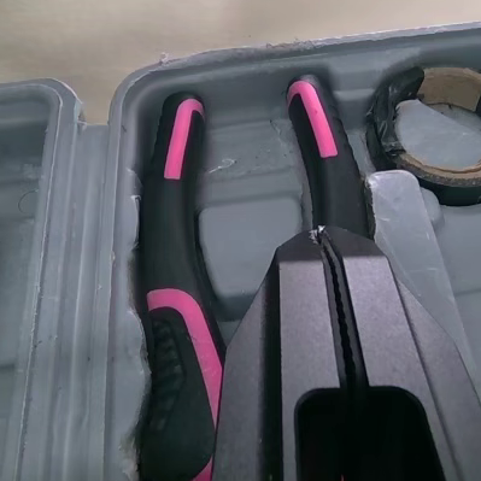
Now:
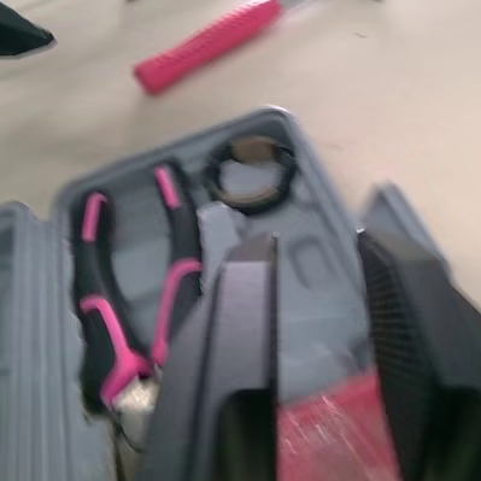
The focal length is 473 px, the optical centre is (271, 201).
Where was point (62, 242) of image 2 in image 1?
[123, 171]
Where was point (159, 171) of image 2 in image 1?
[306, 88]
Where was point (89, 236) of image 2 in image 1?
[174, 172]
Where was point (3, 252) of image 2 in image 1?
[20, 157]
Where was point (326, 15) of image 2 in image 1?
out of view
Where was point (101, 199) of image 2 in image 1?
[197, 110]
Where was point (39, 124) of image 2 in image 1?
out of view
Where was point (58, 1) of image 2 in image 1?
out of view
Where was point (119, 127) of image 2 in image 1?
[218, 1]
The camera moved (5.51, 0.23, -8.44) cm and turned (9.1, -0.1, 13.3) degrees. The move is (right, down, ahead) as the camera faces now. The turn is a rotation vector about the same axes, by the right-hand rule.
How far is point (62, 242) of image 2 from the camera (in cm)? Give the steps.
Match in image 1: (123, 171)
Lens distortion: small
Corrected for the turn = (123, 171) rotated by (-9.1, 0.1, -13.3) degrees = (128, 281)
Shift in x = 128 − 62 = 66 px
Pixels from centre = 128 − 271 = -143 px
Depth = (focal length × move right − pixels from centre × move ahead) / shift = (473 × 5.51 − (-143) × (-8.44)) / 66 = (2606.23 − 1206.92) / 66 = 1399.31 / 66 = 21.2 cm
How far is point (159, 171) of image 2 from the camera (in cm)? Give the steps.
Match in image 1: (306, 88)
Lens distortion: small
Corrected for the turn = (306, 88) rotated by (-9.1, 0.1, -13.3) degrees = (288, 160)
Shift in x = 288 − 159 = 129 px
Pixels from centre = 288 − 271 = 17 px
Depth = (focal length × move right − pixels from centre × move ahead) / shift = (473 × 5.51 − 17 × (-8.44)) / 129 = (2606.23 − (-143.48)) / 129 = 2749.71 / 129 = 21.3 cm
